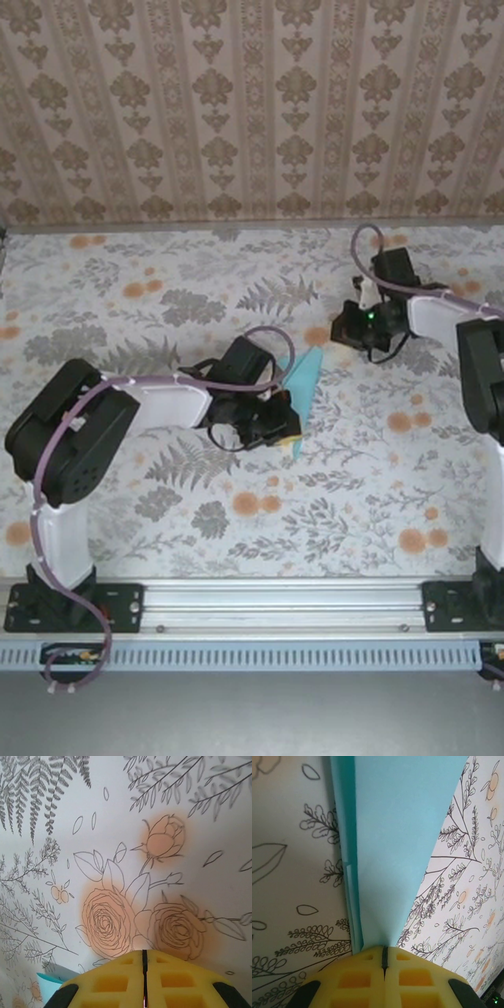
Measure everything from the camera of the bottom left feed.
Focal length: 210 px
Work out how far the surface at 114,848 is from the paper located at 51,982. -> approx. 10.9 centimeters
What is the depth value of the paper located at 51,982? -> approx. 14.8 centimeters
So how far away from us is the surface at 188,886 in this picture? -> approx. 8.1 centimeters
Distance of the surface at 240,770 from camera < 10 centimeters? Yes or no? -> yes
